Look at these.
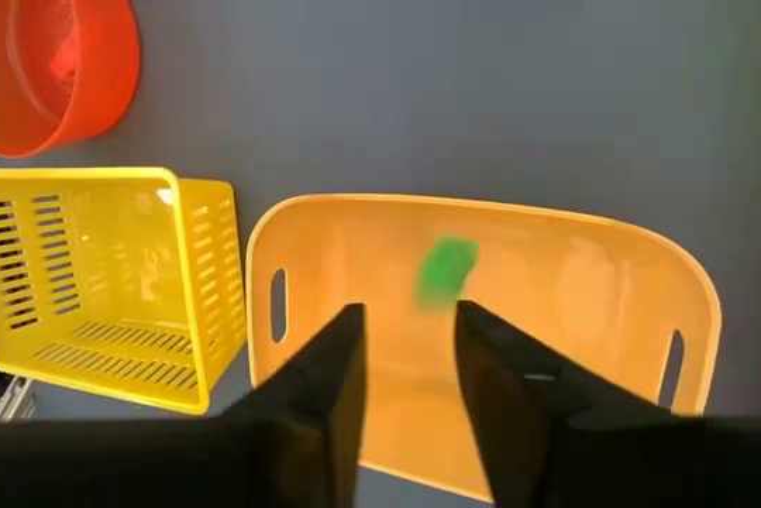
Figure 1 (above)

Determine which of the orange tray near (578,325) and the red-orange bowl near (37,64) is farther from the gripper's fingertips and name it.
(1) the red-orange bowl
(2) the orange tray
(1)
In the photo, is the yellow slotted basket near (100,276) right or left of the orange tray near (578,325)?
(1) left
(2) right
(1)
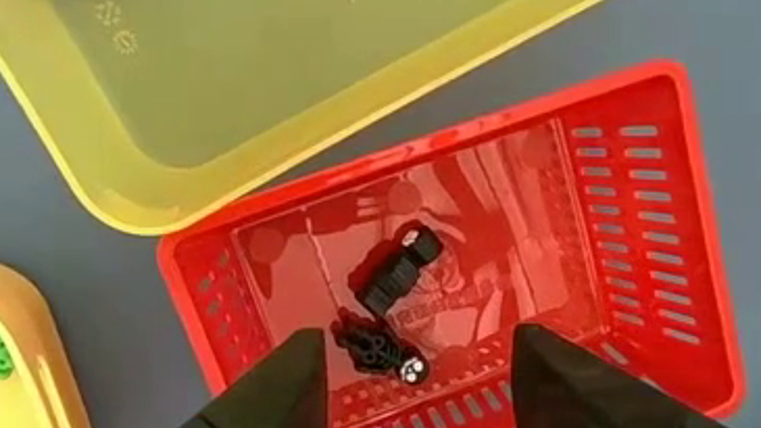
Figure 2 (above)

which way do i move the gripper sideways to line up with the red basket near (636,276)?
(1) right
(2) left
(1)
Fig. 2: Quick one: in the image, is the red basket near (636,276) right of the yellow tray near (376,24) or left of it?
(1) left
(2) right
(2)
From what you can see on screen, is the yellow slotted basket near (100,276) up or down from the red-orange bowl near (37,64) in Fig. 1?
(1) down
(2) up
(1)
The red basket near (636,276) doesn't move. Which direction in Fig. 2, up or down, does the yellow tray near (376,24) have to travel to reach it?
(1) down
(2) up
(1)
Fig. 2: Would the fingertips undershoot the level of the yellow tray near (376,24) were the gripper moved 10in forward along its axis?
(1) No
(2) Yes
(1)
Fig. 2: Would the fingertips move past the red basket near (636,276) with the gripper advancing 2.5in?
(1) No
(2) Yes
(1)
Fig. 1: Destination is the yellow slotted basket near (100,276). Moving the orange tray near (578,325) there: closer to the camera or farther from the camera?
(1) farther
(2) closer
(1)
